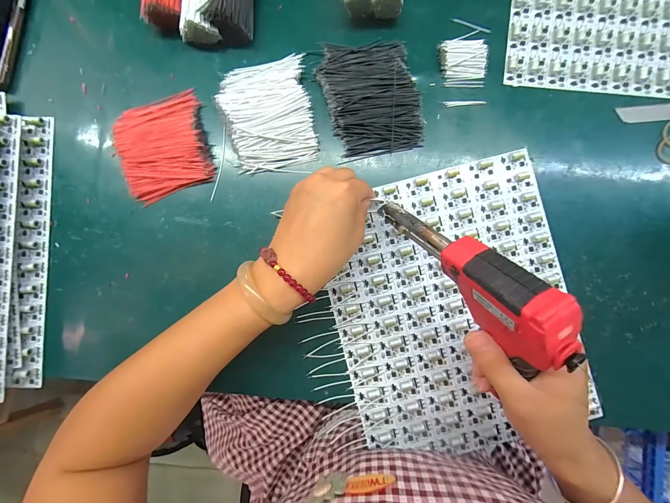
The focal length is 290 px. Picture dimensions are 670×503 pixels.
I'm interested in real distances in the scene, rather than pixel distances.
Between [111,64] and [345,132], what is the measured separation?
0.269 metres

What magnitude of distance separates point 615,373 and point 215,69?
541mm

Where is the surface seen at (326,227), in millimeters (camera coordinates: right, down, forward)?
(-7, -18, 227)

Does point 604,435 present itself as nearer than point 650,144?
No

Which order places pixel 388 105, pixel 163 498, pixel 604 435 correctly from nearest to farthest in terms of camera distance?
pixel 388 105 < pixel 604 435 < pixel 163 498

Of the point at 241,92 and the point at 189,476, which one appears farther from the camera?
the point at 189,476

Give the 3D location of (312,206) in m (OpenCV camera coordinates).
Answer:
(-0.018, -0.035, 0.229)

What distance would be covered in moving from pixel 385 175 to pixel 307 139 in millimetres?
92

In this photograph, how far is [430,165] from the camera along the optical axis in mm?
318

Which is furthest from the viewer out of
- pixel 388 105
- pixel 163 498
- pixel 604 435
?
pixel 163 498

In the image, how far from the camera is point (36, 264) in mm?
314

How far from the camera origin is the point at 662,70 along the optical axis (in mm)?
310

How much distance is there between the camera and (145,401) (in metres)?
0.226

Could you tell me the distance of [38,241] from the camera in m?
0.316

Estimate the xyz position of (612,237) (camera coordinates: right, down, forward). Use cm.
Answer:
(29.7, -1.5, 31.2)

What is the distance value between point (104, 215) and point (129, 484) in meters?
0.260

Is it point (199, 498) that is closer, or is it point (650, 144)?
point (650, 144)

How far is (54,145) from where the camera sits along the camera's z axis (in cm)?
32.3

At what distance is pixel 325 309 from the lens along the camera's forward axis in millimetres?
311

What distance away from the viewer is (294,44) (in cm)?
32.3

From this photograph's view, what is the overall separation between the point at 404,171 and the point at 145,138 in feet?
0.894

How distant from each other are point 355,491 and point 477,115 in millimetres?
371

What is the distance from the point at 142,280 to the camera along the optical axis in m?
0.317
